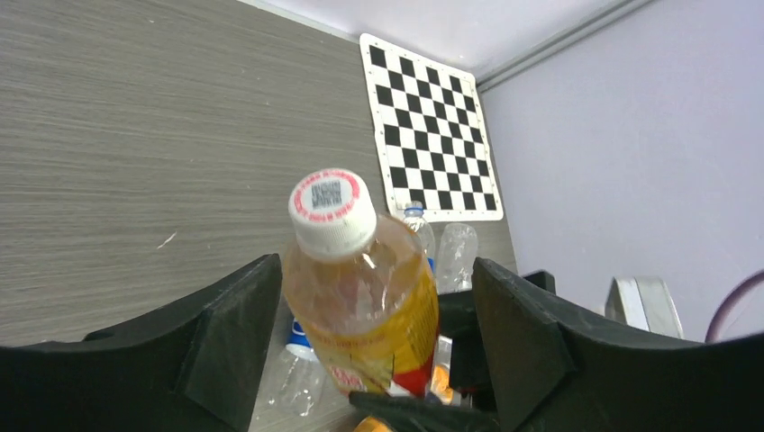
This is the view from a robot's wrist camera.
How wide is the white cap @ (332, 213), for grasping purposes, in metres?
Approximately 0.029 m.
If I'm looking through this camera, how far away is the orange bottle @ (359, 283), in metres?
Approximately 0.158 m.
